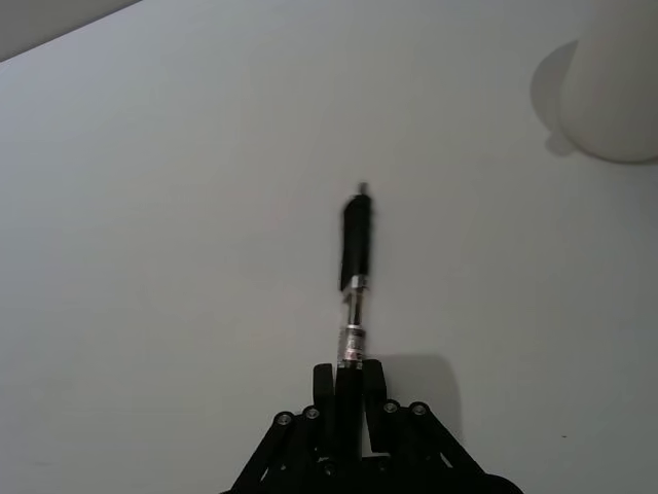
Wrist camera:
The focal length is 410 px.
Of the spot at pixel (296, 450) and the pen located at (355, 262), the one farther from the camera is the pen located at (355, 262).
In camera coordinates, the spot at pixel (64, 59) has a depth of 27.7 centimeters.
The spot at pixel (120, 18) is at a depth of 28.8 centimeters.
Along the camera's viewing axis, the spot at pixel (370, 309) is 19.0 centimeters out.
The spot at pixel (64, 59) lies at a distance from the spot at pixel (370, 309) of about 27.1 centimeters.
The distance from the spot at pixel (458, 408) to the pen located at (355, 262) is 7.7 centimeters.
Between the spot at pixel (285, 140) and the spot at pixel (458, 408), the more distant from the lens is the spot at pixel (285, 140).
